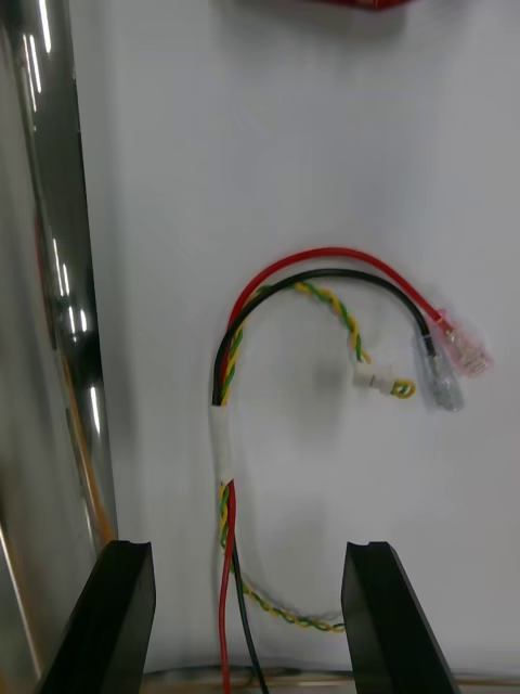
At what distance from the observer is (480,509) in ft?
0.428

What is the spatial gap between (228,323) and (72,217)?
1.69 inches

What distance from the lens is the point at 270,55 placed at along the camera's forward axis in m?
0.085

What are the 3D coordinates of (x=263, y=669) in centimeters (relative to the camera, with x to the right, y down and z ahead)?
(0.5, 11.8, 15.5)

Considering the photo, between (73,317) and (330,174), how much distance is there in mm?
68

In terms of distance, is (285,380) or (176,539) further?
(176,539)

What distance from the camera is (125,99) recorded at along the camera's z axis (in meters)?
0.088

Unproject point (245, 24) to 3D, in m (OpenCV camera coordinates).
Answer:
(-0.001, -0.063, 0.083)

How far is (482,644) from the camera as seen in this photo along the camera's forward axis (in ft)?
0.497

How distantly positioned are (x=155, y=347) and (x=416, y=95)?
0.082m

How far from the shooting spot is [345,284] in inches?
4.07

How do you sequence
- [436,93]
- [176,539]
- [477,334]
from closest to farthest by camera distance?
1. [436,93]
2. [477,334]
3. [176,539]

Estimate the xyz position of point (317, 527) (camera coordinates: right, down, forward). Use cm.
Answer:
(2.1, 5.6, 13.2)

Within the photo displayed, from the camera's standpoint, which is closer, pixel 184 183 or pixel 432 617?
pixel 184 183

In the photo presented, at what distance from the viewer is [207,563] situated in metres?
0.138

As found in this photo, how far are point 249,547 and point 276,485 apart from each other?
2.6 cm

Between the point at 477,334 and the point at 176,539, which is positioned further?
the point at 176,539

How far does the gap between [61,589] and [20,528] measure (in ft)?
0.111

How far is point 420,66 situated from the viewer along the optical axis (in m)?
0.086

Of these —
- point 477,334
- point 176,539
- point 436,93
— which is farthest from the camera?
point 176,539

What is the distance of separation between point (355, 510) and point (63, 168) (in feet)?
0.395

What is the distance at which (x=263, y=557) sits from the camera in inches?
5.39

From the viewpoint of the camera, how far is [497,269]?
0.102 metres
